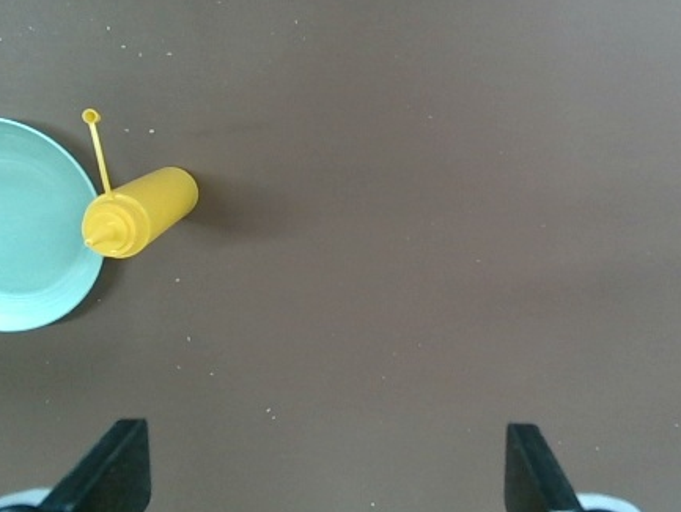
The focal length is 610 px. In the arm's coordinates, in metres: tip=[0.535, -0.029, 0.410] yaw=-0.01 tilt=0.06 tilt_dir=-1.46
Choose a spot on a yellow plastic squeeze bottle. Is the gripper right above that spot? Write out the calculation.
Yellow plastic squeeze bottle: pixel (137, 211)
Spot straight below the gripper: (354, 203)
Gap right in the picture: about -0.150 m
Gap up in the picture: about 0.017 m
Picture right, in the arm's axes = (cos(yaw), sin(yaw)) = (cos(-0.01), sin(-0.01)) = (1.000, -0.010)
Picture up, in the arm's axes = (-sin(yaw), cos(yaw)) = (0.010, 1.000)
Move = gap right * picture right + gap up * picture up = -0.150 * (1.000, -0.010) + 0.017 * (0.010, 1.000) = (-0.150, 0.019) m
New position = tip + move = (0.535, -0.029) + (-0.150, 0.019) = (0.385, -0.010) m
Length of the move = sqrt((-0.150)^2 + 0.019^2) = 0.151 m
Lined up (within 0.02 m)? 0.151 >= 0.02, so no
